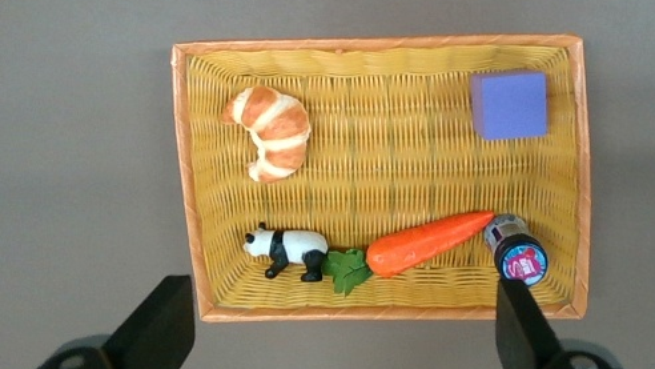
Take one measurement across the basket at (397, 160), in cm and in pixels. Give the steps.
True size ≈ 39.7 cm
Edges: (183, 180), (589, 175)
Apparent size = sqrt((589 - 183)^2 + (180 - 175)^2) = 406 px
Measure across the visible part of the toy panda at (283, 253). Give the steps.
True size ≈ 8.7 cm
Edges: (243, 246), (323, 260)
Apparent size = sqrt((323 - 243)^2 + (260 - 246)^2) = 81 px
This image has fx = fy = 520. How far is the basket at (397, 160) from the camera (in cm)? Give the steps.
Depth = focal length * true size / apparent size = 520 * 39.7 / 406 = 50.8 cm
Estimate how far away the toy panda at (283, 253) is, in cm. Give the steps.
Depth = focal length * true size / apparent size = 520 * 8.7 / 81 = 55.9 cm
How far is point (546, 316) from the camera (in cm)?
51.4
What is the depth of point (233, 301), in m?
0.54
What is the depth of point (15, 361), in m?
0.61
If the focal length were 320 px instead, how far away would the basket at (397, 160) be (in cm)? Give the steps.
Depth = focal length * true size / apparent size = 320 * 39.7 / 406 = 31.3 cm
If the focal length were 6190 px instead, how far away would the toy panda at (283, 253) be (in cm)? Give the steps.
Depth = focal length * true size / apparent size = 6190 * 8.7 / 81 = 664.9 cm
